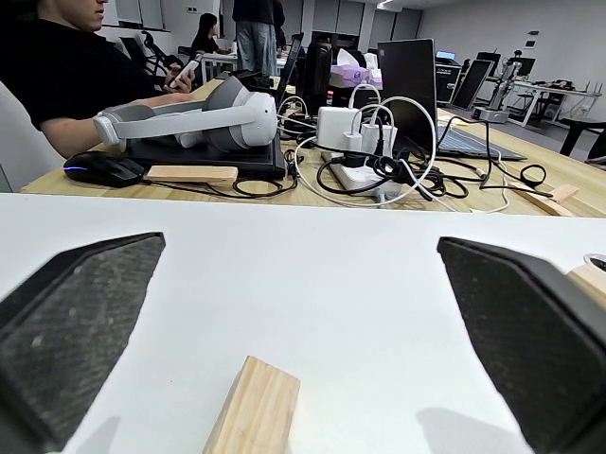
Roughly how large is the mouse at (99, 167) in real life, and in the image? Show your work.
True size ≈ 11.0 cm
Opposite edges: (65, 162), (142, 175)
Size in pixels = √((142 − 65)² + (175 − 162)²) = 78 px
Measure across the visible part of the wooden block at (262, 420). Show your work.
True size ≈ 3.7 cm
Opposite edges: (225, 403), (289, 432)
Size in pixels = √((289 − 225)² + (432 − 403)²) = 70 px
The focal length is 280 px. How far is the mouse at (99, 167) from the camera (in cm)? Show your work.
Depth = focal length × true size ÷ size in pixels = 280 × 11.0 ÷ 78 = 39.5 cm
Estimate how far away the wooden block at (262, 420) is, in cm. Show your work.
Depth = focal length × true size ÷ size in pixels = 280 × 3.7 ÷ 70 = 14.8 cm
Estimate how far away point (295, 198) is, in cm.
45.2
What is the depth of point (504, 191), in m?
0.563
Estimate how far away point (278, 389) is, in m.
0.163
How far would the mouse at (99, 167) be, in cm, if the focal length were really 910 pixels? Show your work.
Depth = focal length × true size ÷ size in pixels = 910 × 11.0 ÷ 78 = 128.3 cm
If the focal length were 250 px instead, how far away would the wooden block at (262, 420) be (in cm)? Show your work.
Depth = focal length × true size ÷ size in pixels = 250 × 3.7 ÷ 70 = 13.2 cm
